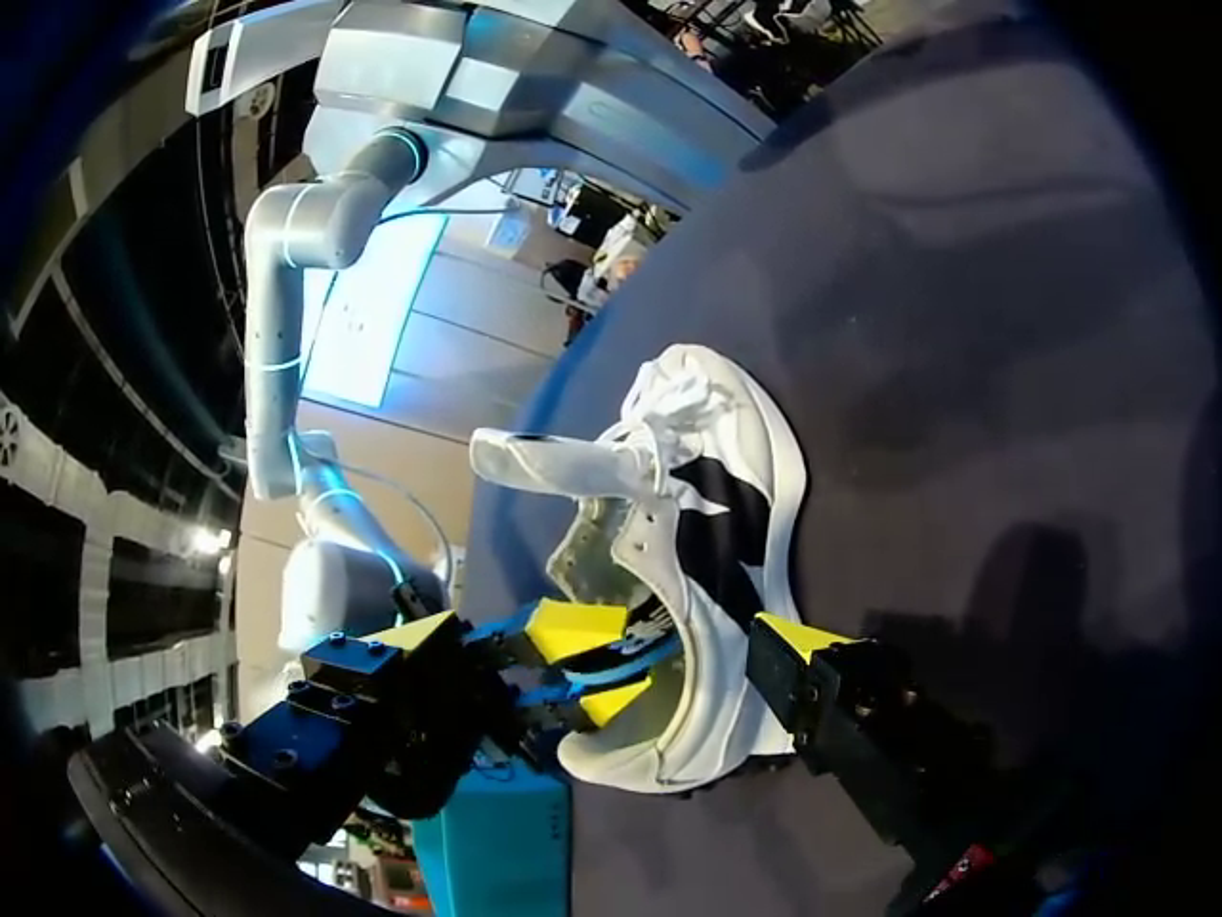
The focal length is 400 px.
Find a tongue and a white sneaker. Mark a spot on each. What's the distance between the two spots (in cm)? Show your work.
Tongue: pixel (579, 469), depth ≈ 17.6 cm
White sneaker: pixel (690, 491), depth ≈ 19.5 cm
Gap in the image plane ≈ 5.4 cm
Depth gap = 19.5 - 17.6 = 1.9 cm
Straight-line distance = sqrt(gap in the image plane^2 + depth gap^2) = sqrt(5.4^2 + 1.9^2) = 5.7 cm
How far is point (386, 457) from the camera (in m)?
1.98
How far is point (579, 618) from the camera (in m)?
0.16
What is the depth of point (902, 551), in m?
0.16
